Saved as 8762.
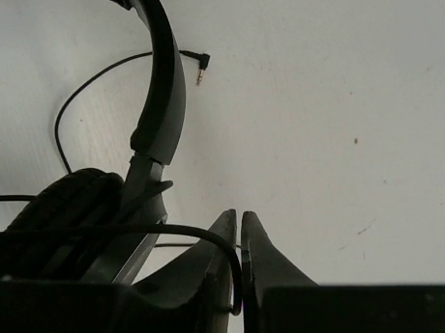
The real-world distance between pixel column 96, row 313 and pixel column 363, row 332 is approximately 0.025 m.
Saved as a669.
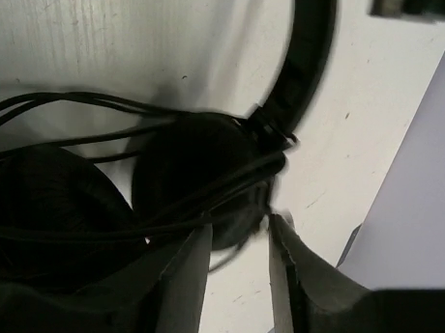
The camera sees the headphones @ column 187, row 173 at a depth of 0.176 m.
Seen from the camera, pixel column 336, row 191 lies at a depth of 0.463 m.
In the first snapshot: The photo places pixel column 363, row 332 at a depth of 0.032 m.
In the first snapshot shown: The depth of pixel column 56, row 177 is 0.300 m.
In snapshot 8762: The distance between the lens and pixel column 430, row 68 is 0.487 m.
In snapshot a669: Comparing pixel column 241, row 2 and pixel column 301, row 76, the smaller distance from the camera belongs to pixel column 301, row 76.
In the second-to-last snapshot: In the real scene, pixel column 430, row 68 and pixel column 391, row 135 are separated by 0.117 m, point to point.
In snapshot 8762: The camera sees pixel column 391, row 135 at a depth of 0.463 m.
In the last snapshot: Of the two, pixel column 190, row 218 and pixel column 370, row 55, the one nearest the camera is pixel column 190, row 218.
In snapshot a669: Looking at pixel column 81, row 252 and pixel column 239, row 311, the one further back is pixel column 239, row 311.
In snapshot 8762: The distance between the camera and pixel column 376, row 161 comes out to 0.455 m.
